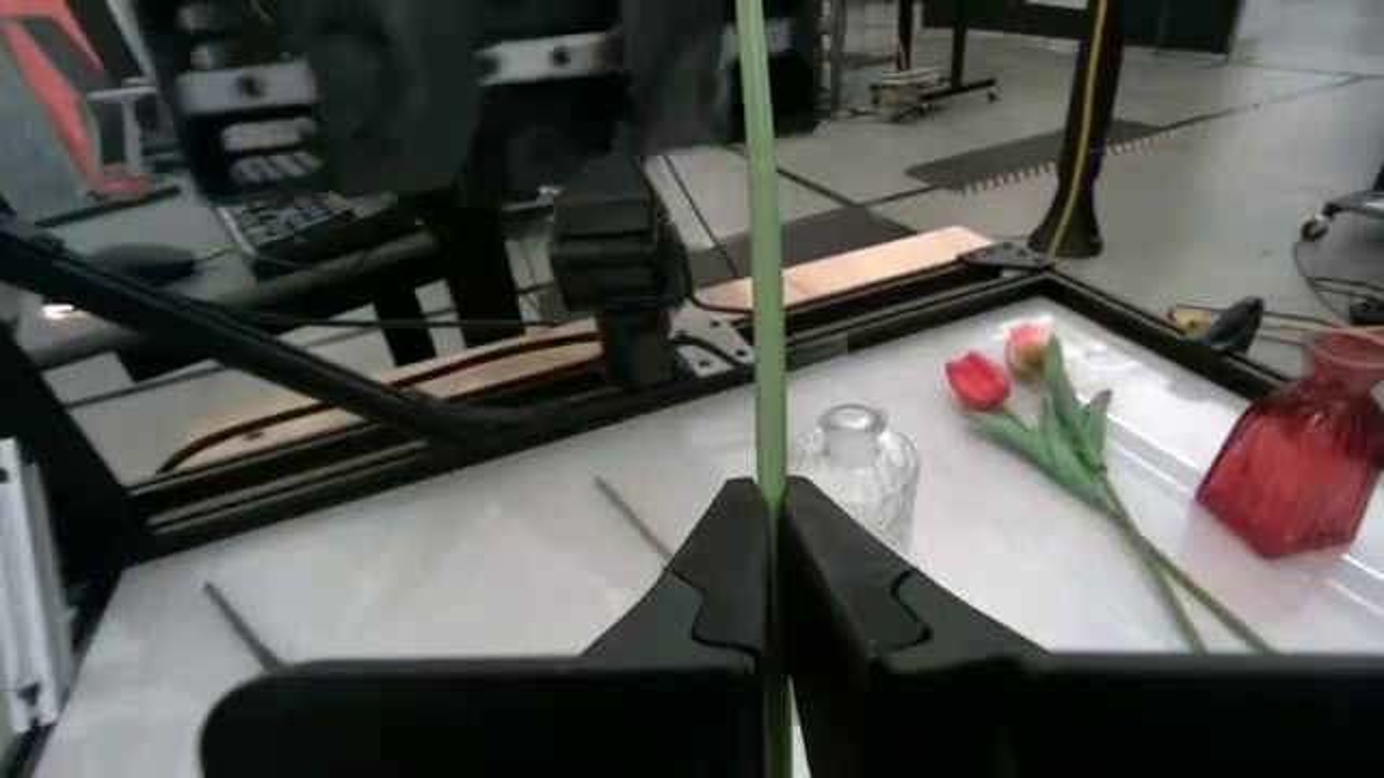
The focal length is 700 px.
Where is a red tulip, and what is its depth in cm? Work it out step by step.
Location: (978, 379)
Endpoints: (956, 394), (1004, 370)
Apparent size = √((1004 − 956)² + (394 − 370)²) = 54 px
True size ≈ 3.7 cm
Distance = focal length × true size ÷ apparent size = 700 × 3.7 ÷ 54 = 48.0 cm
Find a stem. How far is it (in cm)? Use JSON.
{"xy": [1136, 539], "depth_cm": 37.5}
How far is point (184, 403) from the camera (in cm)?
62.8
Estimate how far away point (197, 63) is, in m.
0.174
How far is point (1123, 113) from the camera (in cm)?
399.0
